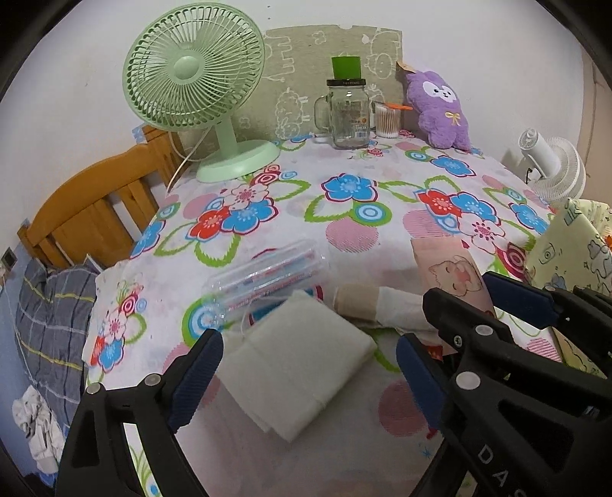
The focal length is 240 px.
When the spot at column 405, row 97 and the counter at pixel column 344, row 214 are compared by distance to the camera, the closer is the counter at pixel column 344, row 214.
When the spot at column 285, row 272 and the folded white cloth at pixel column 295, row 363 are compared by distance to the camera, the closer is the folded white cloth at pixel column 295, row 363.
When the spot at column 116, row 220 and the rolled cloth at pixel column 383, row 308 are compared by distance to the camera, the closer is the rolled cloth at pixel column 383, row 308.
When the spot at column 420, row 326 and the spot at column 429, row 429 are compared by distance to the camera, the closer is the spot at column 429, row 429.
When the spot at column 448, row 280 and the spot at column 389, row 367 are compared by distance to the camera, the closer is the spot at column 448, row 280.
